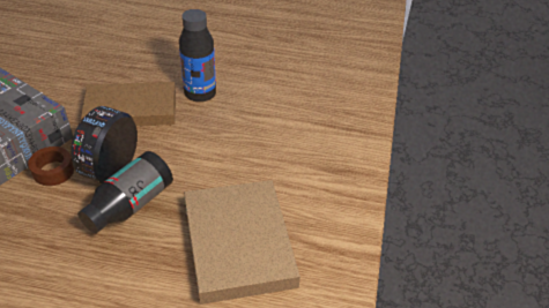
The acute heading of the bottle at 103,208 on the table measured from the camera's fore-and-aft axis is 35 degrees.
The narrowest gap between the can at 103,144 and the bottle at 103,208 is 0.8 cm.
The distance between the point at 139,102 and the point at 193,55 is 9.5 cm.
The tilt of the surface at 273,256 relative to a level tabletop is 0 degrees.
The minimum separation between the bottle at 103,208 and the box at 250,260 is 2.3 cm.
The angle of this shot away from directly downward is 46 degrees.
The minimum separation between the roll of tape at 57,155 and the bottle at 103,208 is 6.2 cm.
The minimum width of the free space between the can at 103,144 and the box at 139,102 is 3.9 cm.
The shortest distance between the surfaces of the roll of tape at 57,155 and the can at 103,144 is 2.0 cm.
